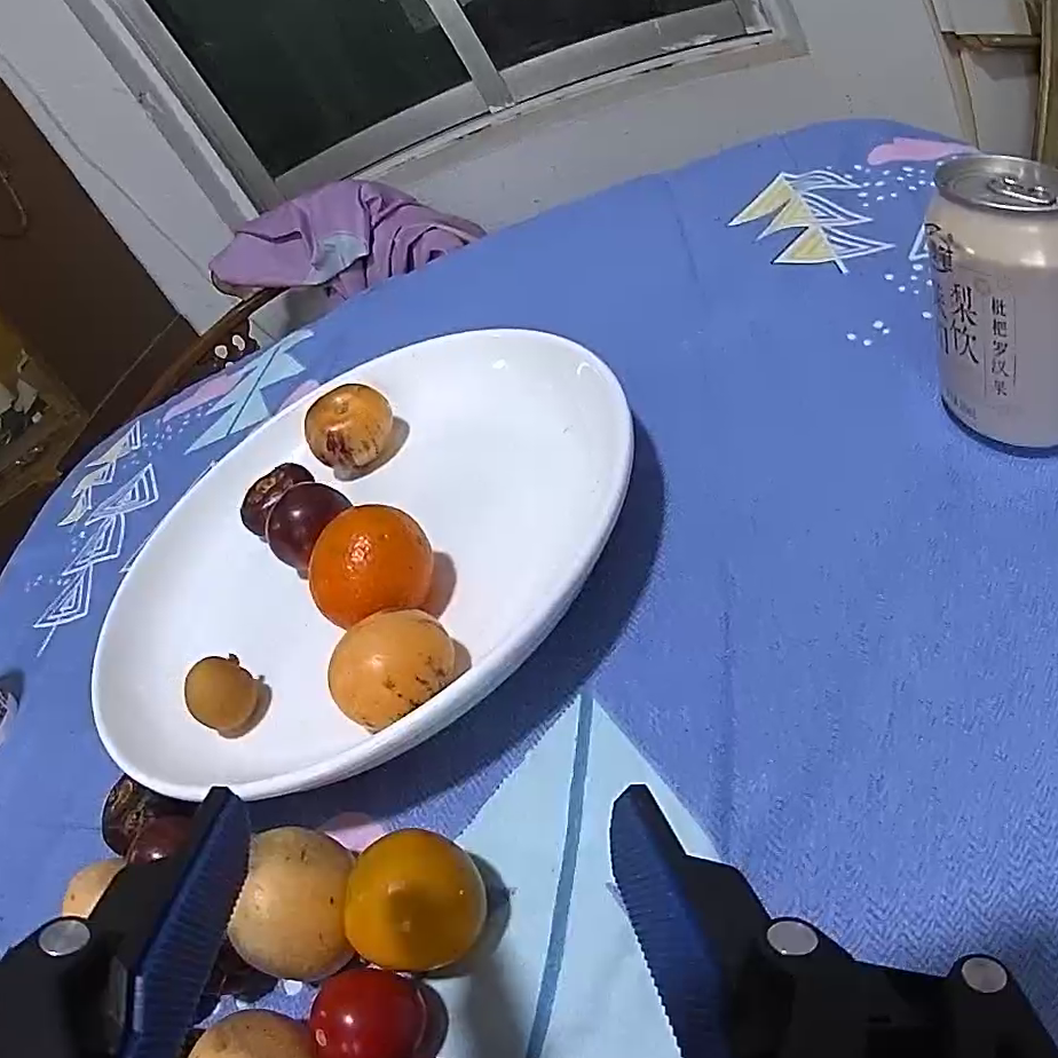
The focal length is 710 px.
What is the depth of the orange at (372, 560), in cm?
24.8
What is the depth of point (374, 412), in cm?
32.9
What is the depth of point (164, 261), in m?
1.298
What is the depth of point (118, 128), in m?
1.058
